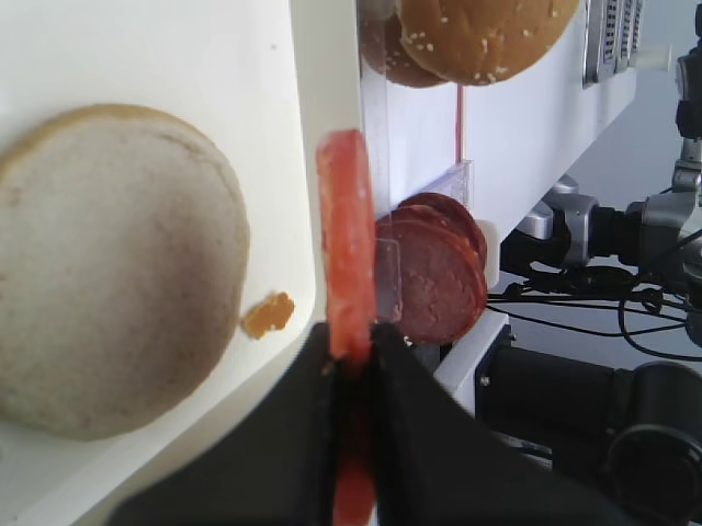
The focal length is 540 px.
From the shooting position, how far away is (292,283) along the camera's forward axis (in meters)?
0.227

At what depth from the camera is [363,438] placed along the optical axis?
108mm

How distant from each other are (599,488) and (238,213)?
33.7 cm

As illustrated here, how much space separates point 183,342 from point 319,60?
0.382ft

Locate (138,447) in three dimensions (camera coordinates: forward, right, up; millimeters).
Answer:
(166, -66, -65)

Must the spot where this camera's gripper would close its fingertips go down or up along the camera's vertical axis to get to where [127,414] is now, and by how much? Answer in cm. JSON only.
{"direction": "down", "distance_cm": 1.9}

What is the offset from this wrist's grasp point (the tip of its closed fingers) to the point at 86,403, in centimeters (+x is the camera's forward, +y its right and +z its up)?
(1.2, -6.6, -1.3)

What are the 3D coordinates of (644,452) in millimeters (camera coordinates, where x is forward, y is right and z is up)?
(344, 185, -137)

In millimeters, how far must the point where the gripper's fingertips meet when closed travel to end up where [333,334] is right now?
19

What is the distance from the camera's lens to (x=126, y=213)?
0.136 meters

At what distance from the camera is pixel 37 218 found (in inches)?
4.59

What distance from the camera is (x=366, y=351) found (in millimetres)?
106

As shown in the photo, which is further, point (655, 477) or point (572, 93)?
point (572, 93)

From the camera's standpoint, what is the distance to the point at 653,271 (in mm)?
833

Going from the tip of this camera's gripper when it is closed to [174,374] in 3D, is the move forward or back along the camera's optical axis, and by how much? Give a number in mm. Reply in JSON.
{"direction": "forward", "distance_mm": 36}

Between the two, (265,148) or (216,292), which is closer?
(216,292)

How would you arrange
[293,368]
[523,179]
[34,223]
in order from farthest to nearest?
[523,179] > [34,223] > [293,368]

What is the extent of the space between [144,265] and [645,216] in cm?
86.8

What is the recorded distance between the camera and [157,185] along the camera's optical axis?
14.3 cm

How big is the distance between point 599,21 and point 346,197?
80.4cm

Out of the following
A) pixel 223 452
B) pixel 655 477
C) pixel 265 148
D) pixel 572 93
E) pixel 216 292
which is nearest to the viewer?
pixel 223 452

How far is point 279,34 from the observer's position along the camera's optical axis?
0.200 metres

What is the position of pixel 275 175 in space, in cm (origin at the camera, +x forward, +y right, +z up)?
(20.8, -3.0, 2.4)

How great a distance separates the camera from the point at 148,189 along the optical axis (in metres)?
0.141

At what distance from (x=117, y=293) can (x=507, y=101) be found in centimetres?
41.5

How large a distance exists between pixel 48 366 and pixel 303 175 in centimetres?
12.5

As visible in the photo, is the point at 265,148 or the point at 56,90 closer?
the point at 56,90
